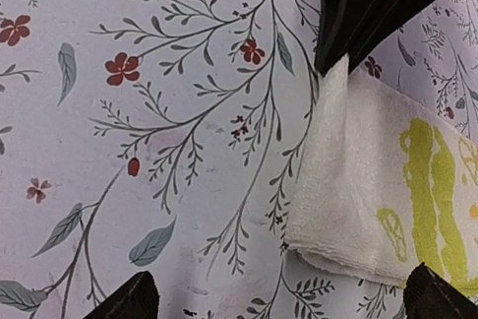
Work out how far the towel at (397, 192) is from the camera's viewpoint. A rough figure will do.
7 inches
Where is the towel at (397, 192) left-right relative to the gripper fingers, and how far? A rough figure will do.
3 inches right
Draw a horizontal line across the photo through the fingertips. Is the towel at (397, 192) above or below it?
above
